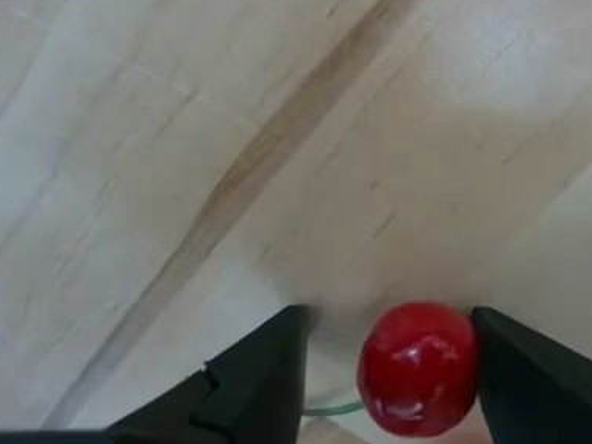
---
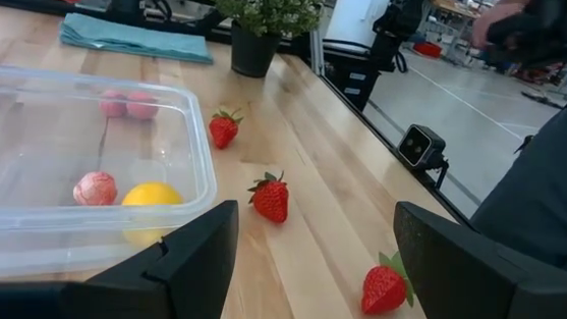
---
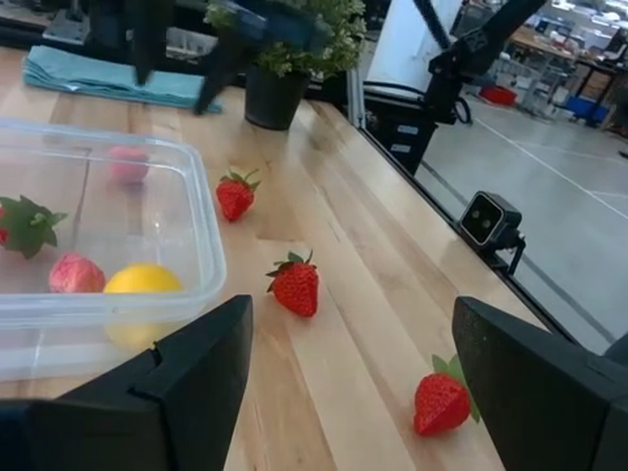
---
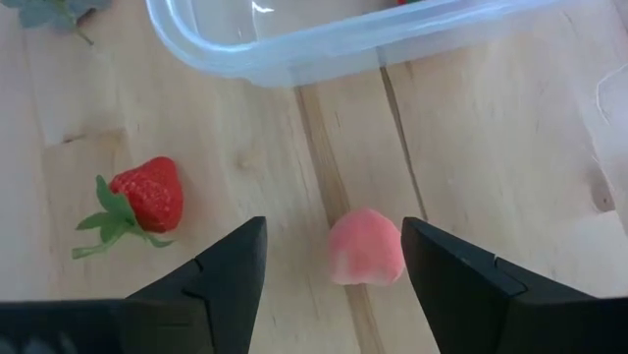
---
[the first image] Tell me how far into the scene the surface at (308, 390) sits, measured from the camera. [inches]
About 4.6 inches
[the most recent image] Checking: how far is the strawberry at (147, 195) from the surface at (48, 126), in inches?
About 3.2 inches
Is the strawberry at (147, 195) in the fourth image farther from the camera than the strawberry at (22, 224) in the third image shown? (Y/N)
N
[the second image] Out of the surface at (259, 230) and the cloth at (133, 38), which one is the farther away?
The cloth at (133, 38)
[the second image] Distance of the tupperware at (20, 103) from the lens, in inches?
About 11.0 inches
